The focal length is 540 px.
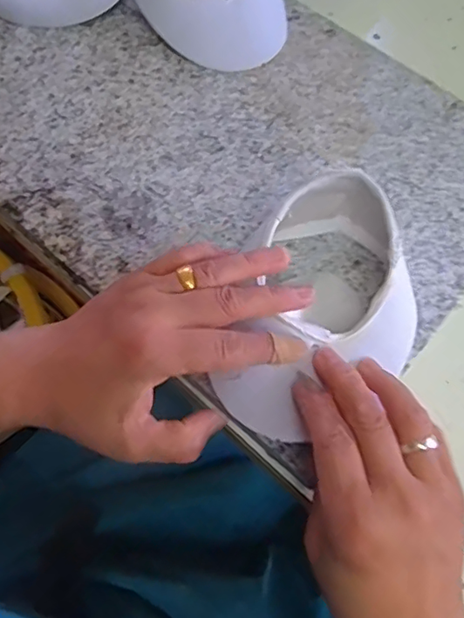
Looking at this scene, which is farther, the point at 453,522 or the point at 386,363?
the point at 386,363

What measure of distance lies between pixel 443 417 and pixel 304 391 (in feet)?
0.352

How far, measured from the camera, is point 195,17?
0.402 m

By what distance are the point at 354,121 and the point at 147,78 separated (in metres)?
0.165

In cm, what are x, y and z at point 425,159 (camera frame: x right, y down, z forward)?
(14.3, -11.1, 38.0)

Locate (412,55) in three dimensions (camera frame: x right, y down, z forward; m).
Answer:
(0.163, -0.230, 0.459)

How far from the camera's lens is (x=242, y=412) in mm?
299

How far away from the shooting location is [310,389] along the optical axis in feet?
0.957

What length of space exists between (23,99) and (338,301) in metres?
0.279

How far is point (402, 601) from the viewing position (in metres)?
0.248

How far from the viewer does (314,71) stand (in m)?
0.413

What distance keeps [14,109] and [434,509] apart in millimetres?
382

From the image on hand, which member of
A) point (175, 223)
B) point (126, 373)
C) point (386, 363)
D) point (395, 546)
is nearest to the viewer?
point (395, 546)

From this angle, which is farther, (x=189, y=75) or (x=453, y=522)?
(x=189, y=75)

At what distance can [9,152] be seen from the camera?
38.6cm

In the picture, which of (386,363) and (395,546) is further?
(386,363)

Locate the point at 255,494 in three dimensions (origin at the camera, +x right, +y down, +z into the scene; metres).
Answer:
(0.025, 0.187, 0.566)

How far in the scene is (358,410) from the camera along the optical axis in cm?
27.0

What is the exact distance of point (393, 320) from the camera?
1.041 feet

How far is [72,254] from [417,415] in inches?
9.12

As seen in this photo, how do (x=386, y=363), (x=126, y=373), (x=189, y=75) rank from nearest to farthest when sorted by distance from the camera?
1. (x=126, y=373)
2. (x=386, y=363)
3. (x=189, y=75)

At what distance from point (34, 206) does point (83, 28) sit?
0.173 metres

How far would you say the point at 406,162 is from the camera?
14.94 inches
